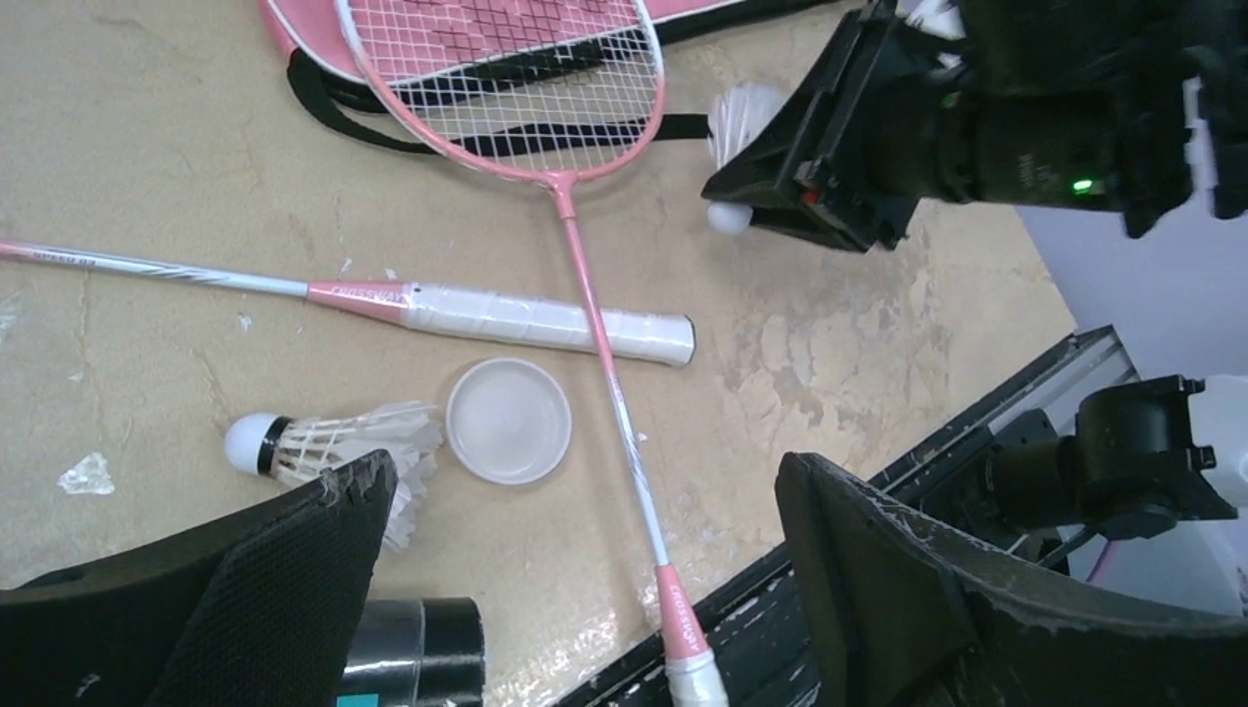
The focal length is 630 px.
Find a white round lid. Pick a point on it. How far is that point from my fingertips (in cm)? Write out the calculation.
Where the fingertips would meet: pixel (600, 467), depth: about 14.8 cm
White round lid: pixel (508, 411), depth: about 33.3 cm
Forward = object depth - fingertip depth = 33.3 - 14.8 = 18.5 cm
Right of the fingertips: about -5.8 cm
Down from the fingertips: about 0.2 cm
Straight-line distance = sqrt(forward^2 + right^2 + down^2) = sqrt(18.5^2 + (-5.8)^2 + 0.2^2) = 19.4 cm
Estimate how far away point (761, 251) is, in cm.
46.1
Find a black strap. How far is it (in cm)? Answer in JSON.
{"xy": [530, 139], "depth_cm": 38.6}
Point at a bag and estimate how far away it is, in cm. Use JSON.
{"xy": [327, 81], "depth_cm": 32.9}
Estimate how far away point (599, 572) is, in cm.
33.4
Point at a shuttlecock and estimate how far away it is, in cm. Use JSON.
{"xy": [283, 448], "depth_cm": 25.8}
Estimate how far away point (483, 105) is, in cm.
36.6
